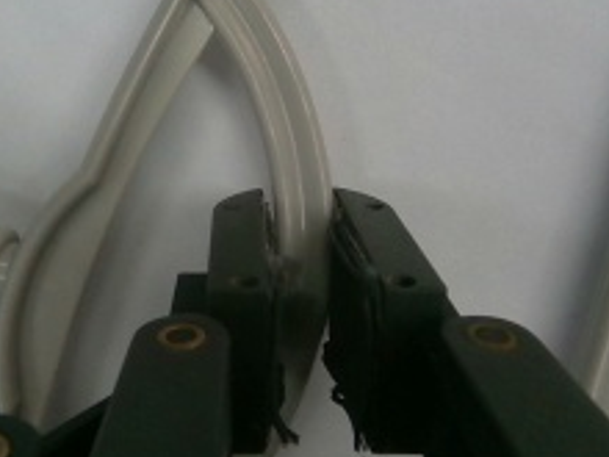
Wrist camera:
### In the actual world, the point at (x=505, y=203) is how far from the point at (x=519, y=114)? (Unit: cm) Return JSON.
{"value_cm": 1.7}

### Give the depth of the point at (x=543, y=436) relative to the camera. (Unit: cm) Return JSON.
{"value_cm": 5.6}

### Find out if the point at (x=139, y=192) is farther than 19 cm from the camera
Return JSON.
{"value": false}

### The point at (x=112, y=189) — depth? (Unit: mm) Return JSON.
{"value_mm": 104}

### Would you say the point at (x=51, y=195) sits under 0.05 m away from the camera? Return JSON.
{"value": false}

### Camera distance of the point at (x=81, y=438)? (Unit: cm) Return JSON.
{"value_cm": 6.2}

